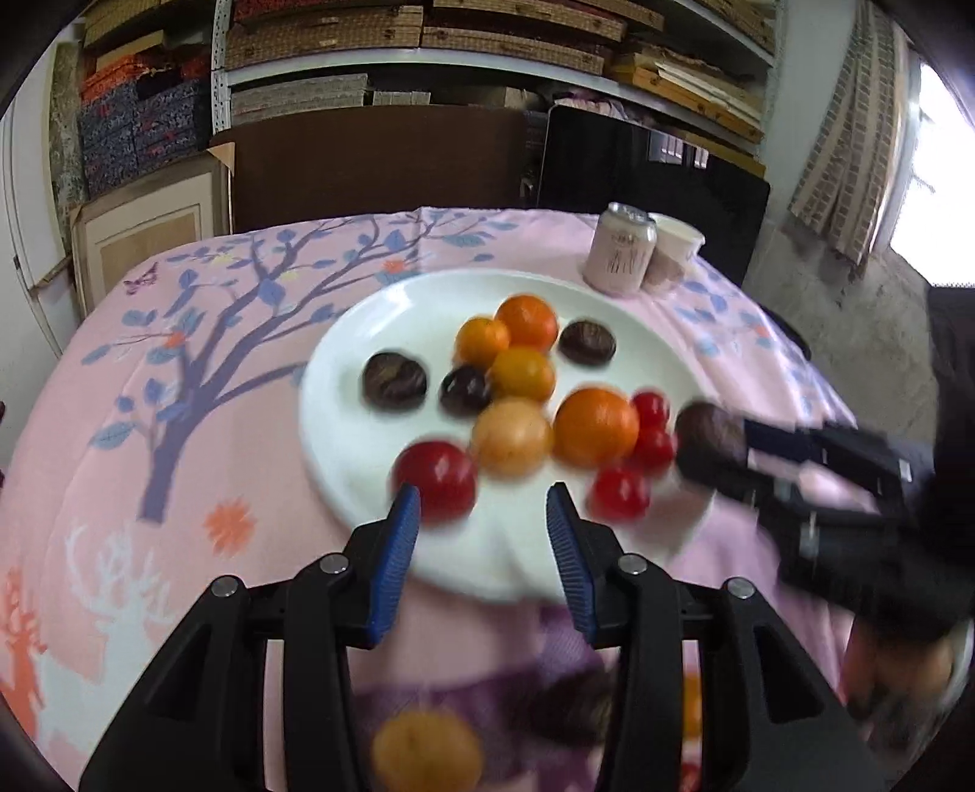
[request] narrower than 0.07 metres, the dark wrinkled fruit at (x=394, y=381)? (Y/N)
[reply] Y
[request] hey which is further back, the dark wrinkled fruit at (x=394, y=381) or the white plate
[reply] The dark wrinkled fruit
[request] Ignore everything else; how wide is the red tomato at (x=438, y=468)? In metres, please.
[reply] ~0.036 metres
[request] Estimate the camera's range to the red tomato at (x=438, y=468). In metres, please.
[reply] ~0.155 metres
